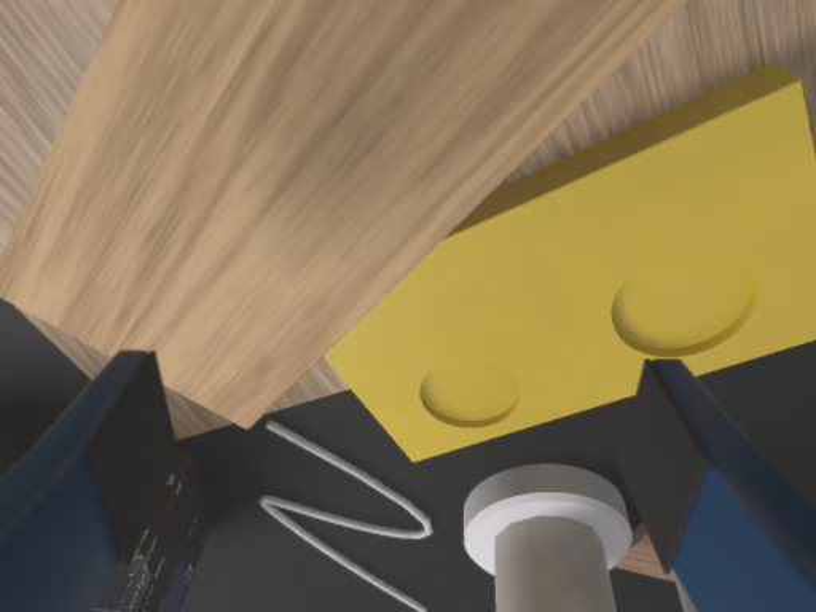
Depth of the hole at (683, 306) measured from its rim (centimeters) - 0.5 cm
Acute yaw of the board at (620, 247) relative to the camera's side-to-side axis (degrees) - 30°
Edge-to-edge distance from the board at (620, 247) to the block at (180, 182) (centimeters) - 2.4 cm
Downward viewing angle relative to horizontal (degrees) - 52°
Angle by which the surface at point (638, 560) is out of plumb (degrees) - 90°
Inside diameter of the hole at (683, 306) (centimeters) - 5.2 cm
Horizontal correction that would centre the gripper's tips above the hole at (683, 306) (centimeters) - 11.8 cm
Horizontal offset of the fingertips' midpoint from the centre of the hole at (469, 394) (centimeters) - 12.3 cm
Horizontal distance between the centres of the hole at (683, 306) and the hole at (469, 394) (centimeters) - 9.3 cm
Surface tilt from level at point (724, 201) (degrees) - 0°
